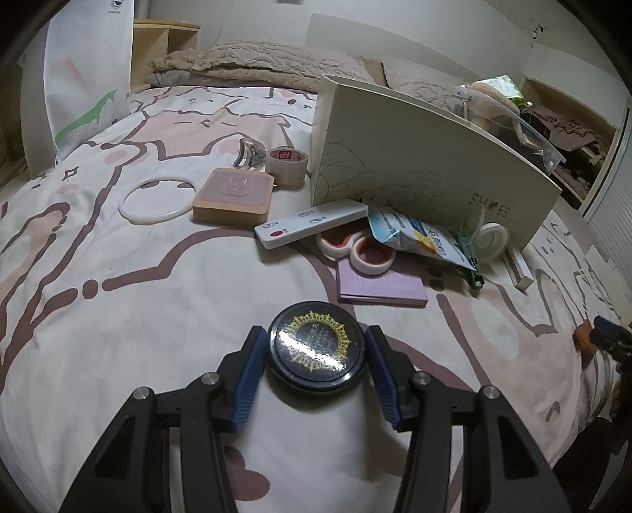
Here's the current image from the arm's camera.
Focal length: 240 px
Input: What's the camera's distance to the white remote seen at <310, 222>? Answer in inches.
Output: From the viewpoint of this photo, the white remote seen at <310, 222> is 6.7 in away.
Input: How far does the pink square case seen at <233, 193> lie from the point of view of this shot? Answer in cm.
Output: The estimated depth of the pink square case seen at <233, 193> from the camera is 18.9 cm.
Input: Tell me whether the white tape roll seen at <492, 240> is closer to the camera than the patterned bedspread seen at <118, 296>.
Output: no
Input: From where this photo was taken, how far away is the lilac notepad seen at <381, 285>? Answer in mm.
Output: In camera coordinates, the lilac notepad seen at <381, 285> has a depth of 159 mm.
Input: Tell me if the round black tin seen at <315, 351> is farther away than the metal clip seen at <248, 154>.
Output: no
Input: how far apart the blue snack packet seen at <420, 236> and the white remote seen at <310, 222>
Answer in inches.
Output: The real-world distance between the blue snack packet seen at <420, 236> and the white remote seen at <310, 222> is approximately 3.2 in.
